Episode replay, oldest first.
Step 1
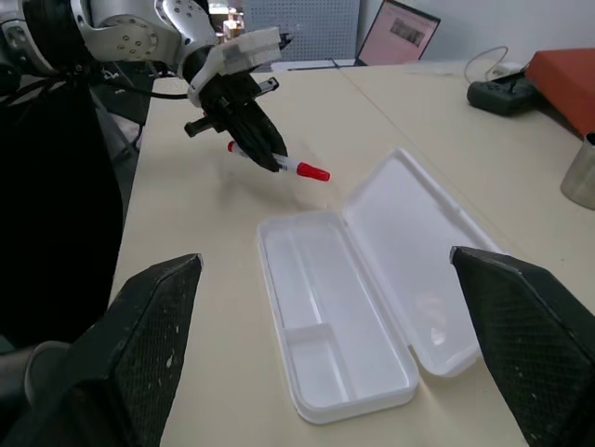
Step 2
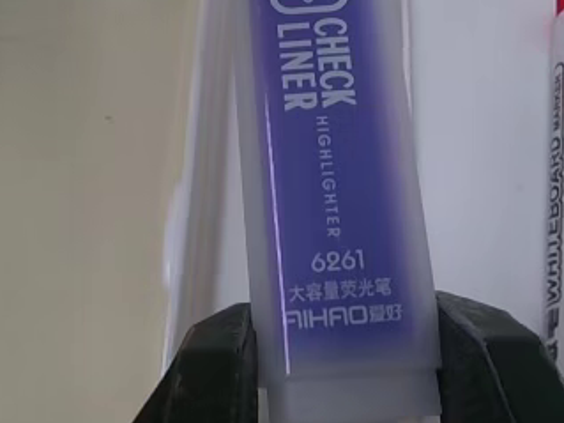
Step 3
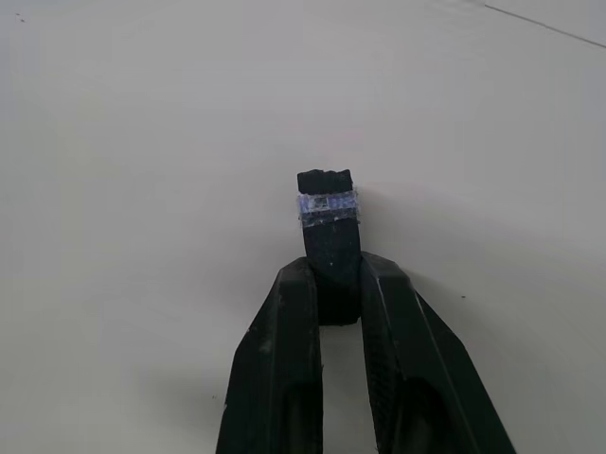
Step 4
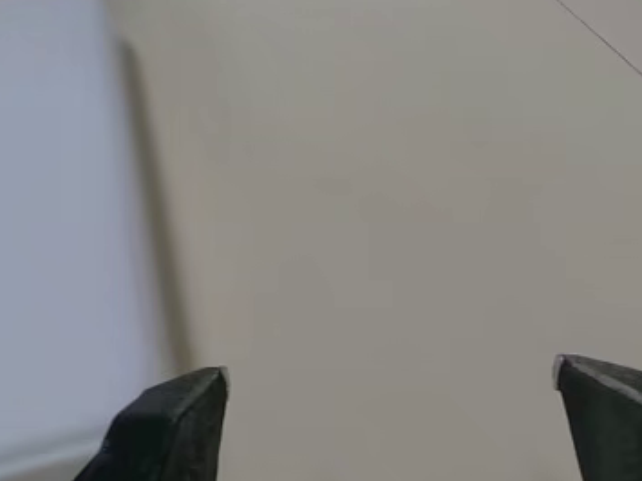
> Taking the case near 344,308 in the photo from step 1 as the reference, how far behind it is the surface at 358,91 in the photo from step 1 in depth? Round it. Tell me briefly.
I'd say 16 inches.
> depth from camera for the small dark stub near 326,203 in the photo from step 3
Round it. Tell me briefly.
Around 4 inches.
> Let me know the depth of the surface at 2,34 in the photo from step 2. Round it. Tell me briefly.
Maybe 7 inches.
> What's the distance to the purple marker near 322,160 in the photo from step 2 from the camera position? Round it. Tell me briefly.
The purple marker near 322,160 in the photo from step 2 sits about 4 inches away.
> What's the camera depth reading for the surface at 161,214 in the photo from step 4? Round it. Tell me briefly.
I'd estimate 10 inches.
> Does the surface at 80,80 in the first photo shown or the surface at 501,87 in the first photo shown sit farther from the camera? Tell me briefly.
My answer is the surface at 501,87 in the first photo shown.
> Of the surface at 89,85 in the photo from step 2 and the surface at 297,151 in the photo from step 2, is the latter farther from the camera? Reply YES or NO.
NO.
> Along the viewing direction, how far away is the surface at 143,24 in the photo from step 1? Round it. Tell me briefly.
Its depth is about 13 inches.
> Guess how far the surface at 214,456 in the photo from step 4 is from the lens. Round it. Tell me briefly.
It's about 4 inches away.
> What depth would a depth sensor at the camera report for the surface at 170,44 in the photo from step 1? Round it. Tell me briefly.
Roughly 14 inches.
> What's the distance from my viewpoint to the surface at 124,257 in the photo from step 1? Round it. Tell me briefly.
Maybe 14 inches.
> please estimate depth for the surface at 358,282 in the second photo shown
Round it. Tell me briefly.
Its depth is about 4 inches.
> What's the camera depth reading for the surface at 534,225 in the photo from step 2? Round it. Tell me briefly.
Estimated at 6 inches.
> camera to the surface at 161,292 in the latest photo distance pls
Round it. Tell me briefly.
9 inches or so.
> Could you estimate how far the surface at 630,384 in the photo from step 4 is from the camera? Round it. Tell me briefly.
It's about 3 inches away.
